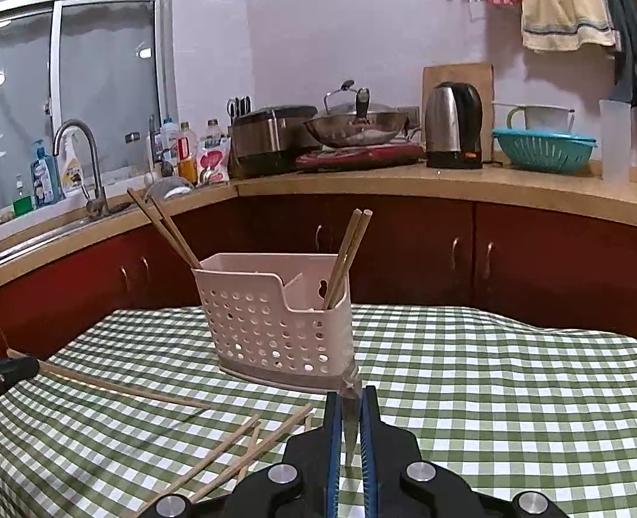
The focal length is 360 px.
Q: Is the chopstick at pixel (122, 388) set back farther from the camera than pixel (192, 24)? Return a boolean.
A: false
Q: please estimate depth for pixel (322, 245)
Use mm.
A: 927 mm
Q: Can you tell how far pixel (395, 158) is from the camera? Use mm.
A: 975 mm
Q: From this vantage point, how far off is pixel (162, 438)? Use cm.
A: 33.8 cm
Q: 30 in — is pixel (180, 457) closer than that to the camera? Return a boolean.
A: true
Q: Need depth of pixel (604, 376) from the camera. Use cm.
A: 32.3 cm
